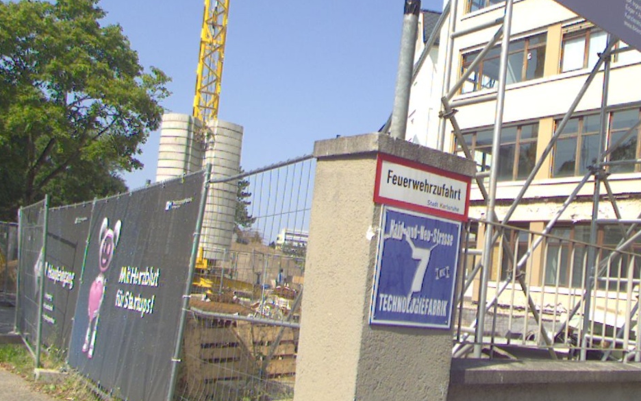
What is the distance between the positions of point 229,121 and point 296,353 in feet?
65.3

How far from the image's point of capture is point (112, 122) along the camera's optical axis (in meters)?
28.4

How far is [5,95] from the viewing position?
31136mm

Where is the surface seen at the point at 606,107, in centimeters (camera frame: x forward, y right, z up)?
(596, 260, 81)

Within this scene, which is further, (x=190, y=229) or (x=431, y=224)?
(x=190, y=229)

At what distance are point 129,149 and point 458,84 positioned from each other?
25725 millimetres

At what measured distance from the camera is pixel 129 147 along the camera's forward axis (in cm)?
2864

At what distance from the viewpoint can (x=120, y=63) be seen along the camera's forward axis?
31077 millimetres

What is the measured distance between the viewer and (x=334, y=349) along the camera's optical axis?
14.2 meters

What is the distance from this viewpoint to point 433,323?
10.0 ft

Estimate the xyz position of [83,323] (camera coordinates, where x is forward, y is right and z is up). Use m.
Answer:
(7.26, -2.44, -1.24)

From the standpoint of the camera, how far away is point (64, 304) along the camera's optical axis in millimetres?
8312

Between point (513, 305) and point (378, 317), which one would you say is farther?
point (513, 305)

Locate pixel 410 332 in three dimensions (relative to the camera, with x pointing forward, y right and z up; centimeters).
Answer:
(297, 41, -57)

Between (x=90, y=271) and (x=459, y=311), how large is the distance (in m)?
5.32

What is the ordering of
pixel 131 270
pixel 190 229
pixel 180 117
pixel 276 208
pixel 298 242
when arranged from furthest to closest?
pixel 180 117
pixel 131 270
pixel 190 229
pixel 276 208
pixel 298 242

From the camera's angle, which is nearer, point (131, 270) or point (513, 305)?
point (513, 305)

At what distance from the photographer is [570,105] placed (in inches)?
242

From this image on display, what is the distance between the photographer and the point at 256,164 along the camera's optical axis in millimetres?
4274

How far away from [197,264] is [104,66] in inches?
981

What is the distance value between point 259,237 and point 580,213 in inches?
1533

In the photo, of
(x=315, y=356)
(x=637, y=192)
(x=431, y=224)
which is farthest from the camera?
(x=637, y=192)

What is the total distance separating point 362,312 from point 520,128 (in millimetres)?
27598
